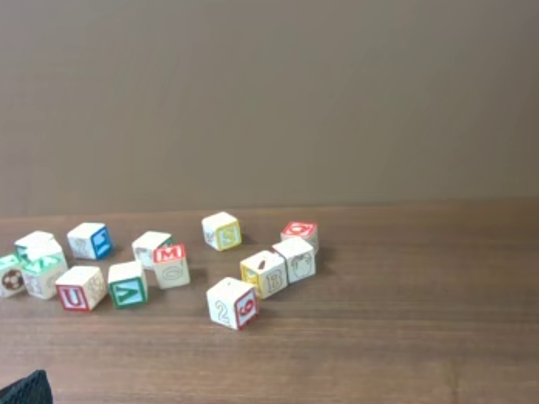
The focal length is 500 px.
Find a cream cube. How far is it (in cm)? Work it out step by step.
Location: (231, 296)
Opposite edges: (206, 294), (257, 312)
Apparent size = sqrt((257 - 206)**2 + (312 - 294)**2) = 54 px
Real size ~ 4.6 cm
Distance from the camera = focal length * real size / apparent size = 500 * 4.6 / 54 = 42.6 cm
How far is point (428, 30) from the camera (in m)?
0.540
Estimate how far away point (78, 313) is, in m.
0.462
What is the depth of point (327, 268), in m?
0.498
